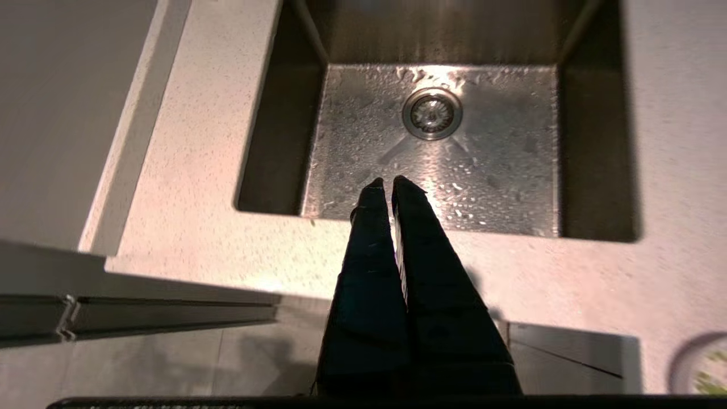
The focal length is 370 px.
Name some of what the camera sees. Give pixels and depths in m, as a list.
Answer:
- bowl (702, 363): 0.332 m

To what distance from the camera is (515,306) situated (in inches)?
15.16

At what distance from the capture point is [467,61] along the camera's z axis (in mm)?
699

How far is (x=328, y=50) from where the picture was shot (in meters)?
0.727

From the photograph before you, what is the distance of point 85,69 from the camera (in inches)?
17.63

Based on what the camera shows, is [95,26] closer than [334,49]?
Yes

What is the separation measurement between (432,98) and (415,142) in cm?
9.7

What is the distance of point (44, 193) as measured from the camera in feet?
1.361

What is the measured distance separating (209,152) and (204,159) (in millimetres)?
13

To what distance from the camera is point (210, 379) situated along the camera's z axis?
132.3 centimetres

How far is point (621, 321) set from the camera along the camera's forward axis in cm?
37.3

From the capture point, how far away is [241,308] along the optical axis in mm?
1029

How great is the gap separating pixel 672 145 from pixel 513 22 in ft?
1.051

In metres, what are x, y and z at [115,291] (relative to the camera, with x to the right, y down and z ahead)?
(-0.392, 0.133, 0.571)

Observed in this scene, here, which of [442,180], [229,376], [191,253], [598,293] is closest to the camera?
[598,293]

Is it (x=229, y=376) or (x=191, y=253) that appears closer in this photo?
(x=191, y=253)

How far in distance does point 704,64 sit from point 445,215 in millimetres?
387

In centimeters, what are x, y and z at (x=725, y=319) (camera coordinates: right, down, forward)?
(36.0, 11.1, 35.8)
